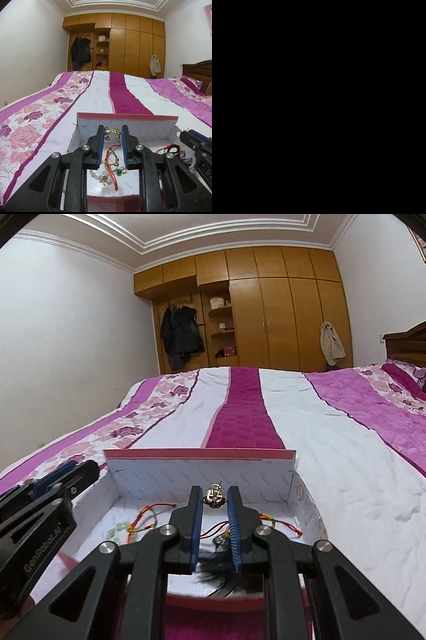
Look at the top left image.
Need the farther of the wide bed seen at (97, 101) and pixel (165, 125) from the camera.
[A] pixel (165, 125)
[B] the wide bed seen at (97, 101)
[B] the wide bed seen at (97, 101)
how far away is pixel (130, 184) from the camera in this shot
[A] 6.7 cm
[B] 13.6 cm
[C] 3.3 cm
[B] 13.6 cm
Can you estimate how far pixel (78, 42) is from pixel (55, 45)?
[A] 133.1 cm
[B] 82.6 cm
[B] 82.6 cm
Can you tell how far pixel (79, 133) is from the camera?
[A] 23.8 cm
[B] 41.5 cm
[C] 72.4 cm
[A] 23.8 cm
Which is closest to the camera between pixel (95, 75) and pixel (78, 42)?
[A] pixel (95, 75)
[B] pixel (78, 42)
[A] pixel (95, 75)
